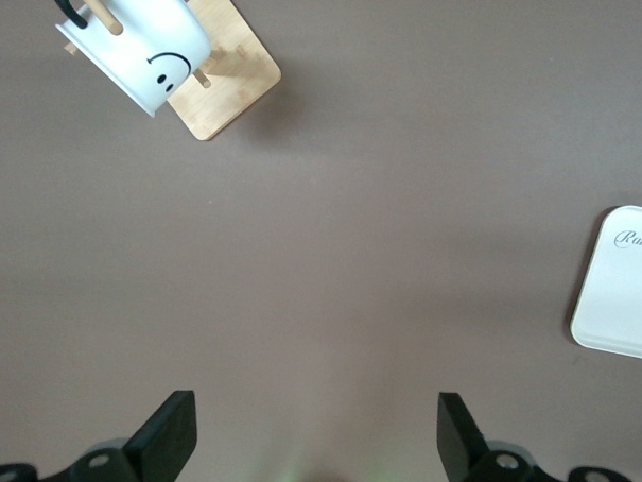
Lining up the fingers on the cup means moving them 14 cm to the left and 22 cm up.
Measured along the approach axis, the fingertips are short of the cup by 19 cm.
